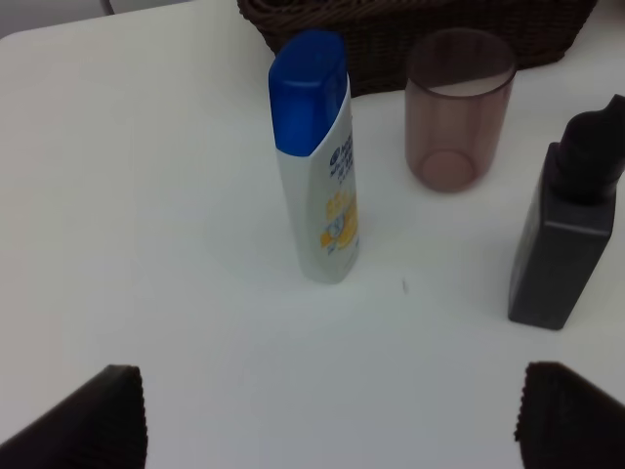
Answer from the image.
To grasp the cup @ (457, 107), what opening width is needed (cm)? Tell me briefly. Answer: I'd say 6.8 cm.
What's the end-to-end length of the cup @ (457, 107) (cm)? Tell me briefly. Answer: around 11.6 cm
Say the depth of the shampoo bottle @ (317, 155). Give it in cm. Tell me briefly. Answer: The shampoo bottle @ (317, 155) sits about 31.9 cm away.
